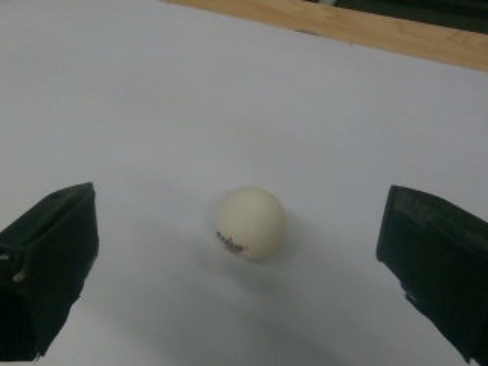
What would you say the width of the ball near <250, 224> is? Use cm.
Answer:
3.8cm.
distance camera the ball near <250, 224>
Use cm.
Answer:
16.9cm.
